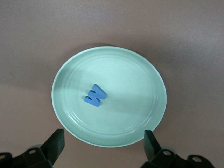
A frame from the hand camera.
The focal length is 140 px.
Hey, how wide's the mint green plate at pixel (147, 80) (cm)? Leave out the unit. 19.6
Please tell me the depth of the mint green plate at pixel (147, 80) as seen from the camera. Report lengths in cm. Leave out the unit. 24.0
